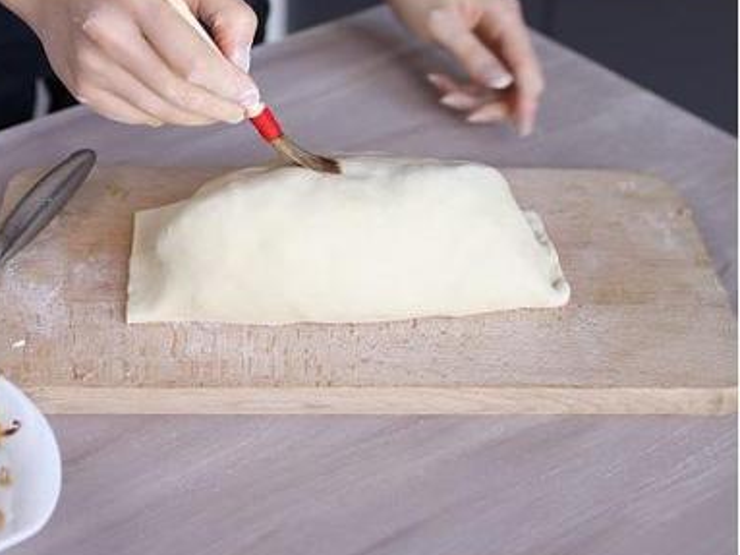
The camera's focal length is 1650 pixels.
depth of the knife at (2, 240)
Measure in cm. about 90.1 centimeters
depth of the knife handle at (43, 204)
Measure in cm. about 92.7 centimeters
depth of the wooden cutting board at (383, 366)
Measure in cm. about 85.8 centimeters
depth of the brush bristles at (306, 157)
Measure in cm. about 90.7 centimeters
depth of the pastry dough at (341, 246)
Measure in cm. about 87.5 centimeters
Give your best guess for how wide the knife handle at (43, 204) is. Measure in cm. about 2.0 centimeters
